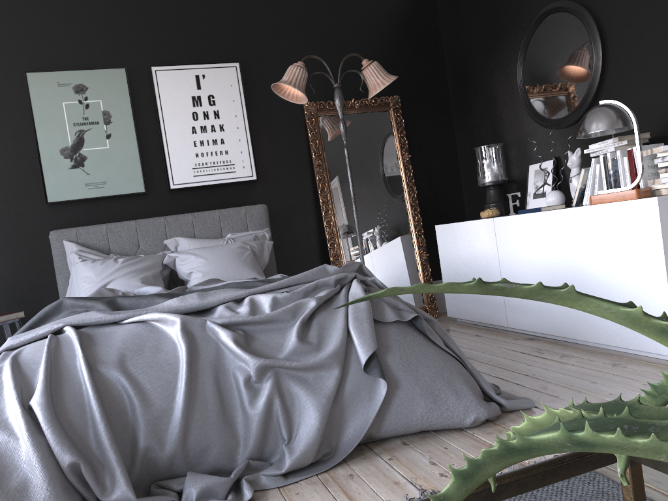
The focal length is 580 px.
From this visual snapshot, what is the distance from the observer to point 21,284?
4.68 m

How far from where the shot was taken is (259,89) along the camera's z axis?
5286mm

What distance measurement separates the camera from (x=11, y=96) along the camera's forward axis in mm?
4661

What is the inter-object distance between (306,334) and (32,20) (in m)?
3.91

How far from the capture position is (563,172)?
178 inches

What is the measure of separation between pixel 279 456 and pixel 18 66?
405 cm

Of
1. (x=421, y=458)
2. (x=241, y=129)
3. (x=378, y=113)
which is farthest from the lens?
(x=378, y=113)

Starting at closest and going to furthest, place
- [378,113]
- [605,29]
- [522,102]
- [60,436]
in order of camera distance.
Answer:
1. [60,436]
2. [605,29]
3. [522,102]
4. [378,113]

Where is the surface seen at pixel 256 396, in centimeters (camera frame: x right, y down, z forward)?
(-32, 56, 239)

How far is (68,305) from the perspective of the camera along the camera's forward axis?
2.91 m

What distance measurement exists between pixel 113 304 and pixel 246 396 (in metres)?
0.97

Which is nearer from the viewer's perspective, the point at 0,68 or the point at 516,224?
the point at 516,224

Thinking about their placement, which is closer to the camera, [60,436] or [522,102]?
[60,436]

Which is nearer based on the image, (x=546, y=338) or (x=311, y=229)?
(x=546, y=338)

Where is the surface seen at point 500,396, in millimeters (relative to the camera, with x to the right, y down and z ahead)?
(817, 660, 2845)

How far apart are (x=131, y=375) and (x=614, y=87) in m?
3.56

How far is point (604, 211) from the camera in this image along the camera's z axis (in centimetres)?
331

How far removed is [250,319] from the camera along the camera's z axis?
2.55 meters

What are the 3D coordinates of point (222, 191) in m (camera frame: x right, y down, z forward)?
(-1.00, -0.63, 5.18)

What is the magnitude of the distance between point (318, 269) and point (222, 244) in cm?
196

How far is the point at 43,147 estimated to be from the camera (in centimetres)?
469

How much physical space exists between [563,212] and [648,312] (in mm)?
811

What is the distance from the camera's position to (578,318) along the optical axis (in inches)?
144
